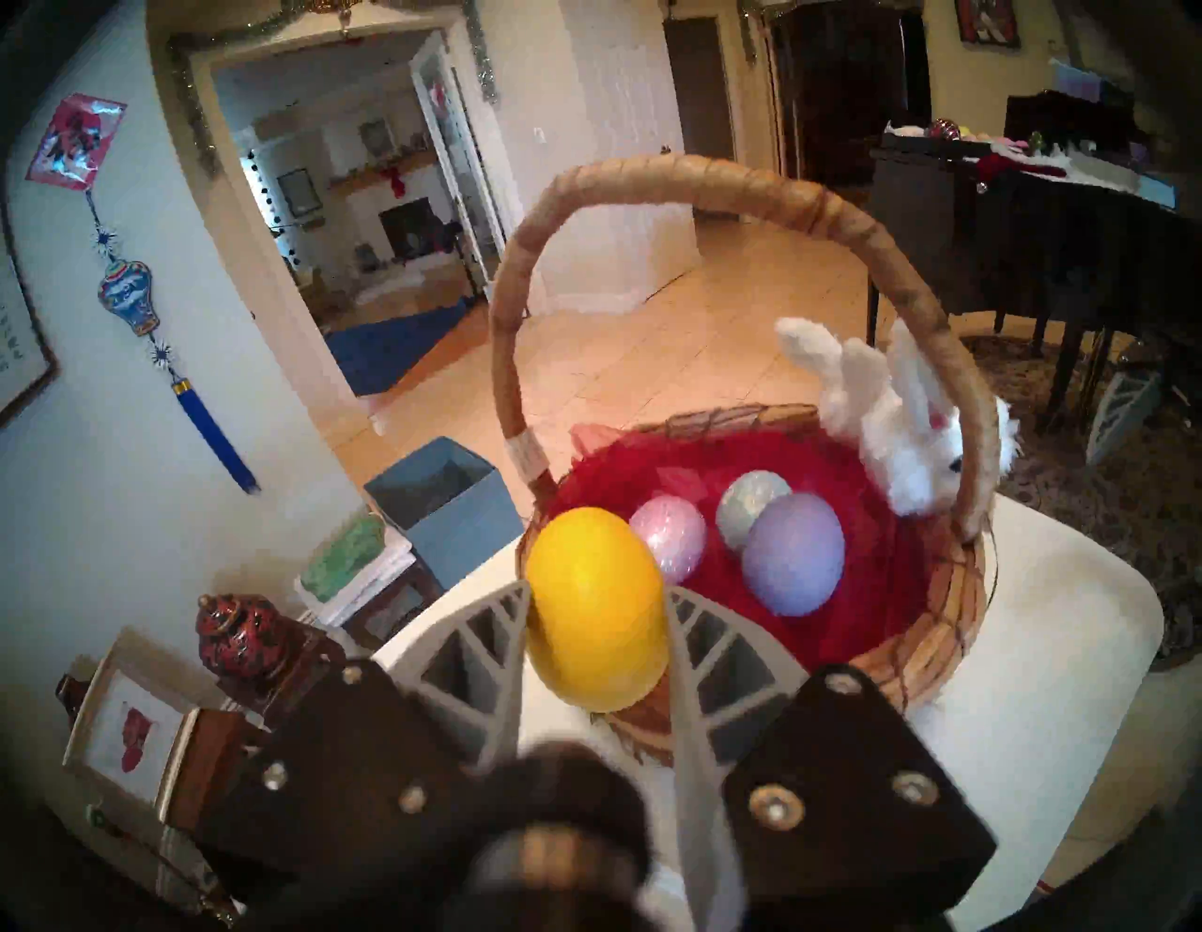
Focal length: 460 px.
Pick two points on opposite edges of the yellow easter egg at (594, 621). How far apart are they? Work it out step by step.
Physical size: about 5.8 cm
Opposite edges: (582, 507), (604, 714)
Size in pixels = sqrt((604 - 582)^2 + (714 - 507)^2) = 208 px
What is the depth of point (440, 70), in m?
2.628
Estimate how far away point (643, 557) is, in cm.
12.9
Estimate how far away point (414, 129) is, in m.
3.598
